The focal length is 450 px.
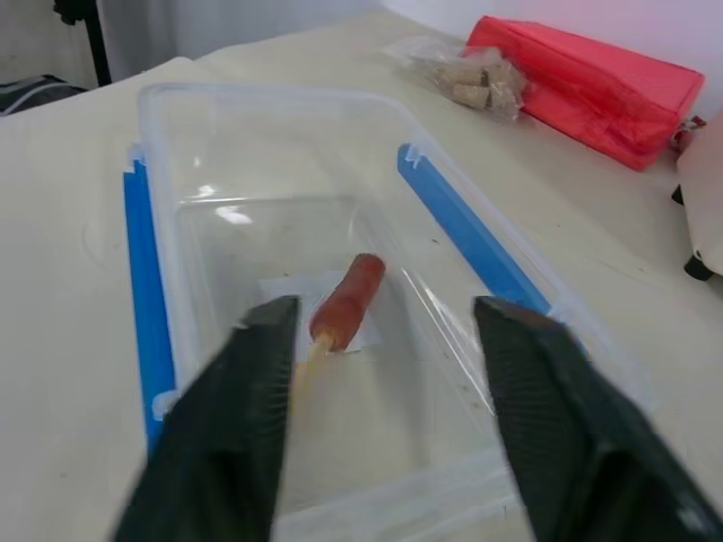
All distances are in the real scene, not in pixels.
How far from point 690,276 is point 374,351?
0.878 ft

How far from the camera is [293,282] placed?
23.2cm

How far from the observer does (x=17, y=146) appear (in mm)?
267

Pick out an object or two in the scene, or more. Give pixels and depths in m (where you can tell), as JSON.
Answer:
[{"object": "clear box", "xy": [170, 146]}, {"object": "sausage", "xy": [348, 296], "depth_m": 0.207}]

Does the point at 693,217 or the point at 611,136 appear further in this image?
the point at 611,136

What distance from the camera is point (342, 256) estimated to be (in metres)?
0.254

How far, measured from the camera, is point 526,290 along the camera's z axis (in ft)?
0.721

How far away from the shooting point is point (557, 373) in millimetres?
68

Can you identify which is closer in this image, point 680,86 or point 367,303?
point 367,303

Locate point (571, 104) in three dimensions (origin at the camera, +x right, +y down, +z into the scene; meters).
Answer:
(0.222, -0.176, 0.466)

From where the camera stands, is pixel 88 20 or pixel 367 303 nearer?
pixel 367 303

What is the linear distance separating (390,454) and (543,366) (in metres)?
0.126

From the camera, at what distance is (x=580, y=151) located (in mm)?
448

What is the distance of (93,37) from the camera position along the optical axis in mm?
747

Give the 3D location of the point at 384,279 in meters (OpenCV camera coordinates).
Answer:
(0.014, 0.004, 0.246)

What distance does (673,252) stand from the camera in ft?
1.144

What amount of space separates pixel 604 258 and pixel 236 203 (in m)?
0.258
